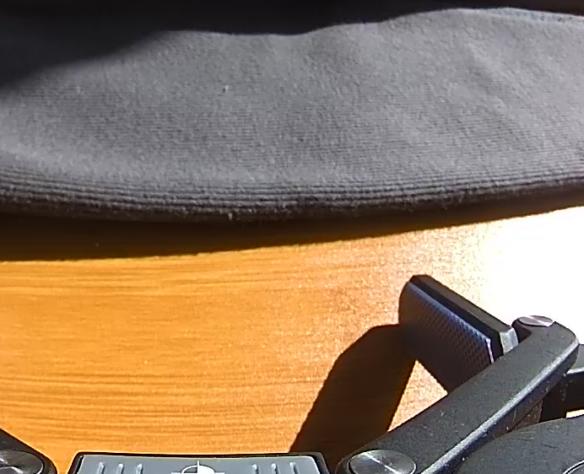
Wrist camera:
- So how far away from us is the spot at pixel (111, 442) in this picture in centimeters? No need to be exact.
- 13 cm
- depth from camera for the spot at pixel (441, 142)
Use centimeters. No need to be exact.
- 21 cm
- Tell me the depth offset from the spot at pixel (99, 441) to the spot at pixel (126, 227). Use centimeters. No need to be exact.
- 4 cm
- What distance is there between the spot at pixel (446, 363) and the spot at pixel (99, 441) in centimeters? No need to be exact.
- 8 cm
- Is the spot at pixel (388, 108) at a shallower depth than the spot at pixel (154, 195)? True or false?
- False
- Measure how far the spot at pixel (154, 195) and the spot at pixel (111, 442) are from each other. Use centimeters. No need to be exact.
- 7 cm
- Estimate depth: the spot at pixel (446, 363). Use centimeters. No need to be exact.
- 12 cm
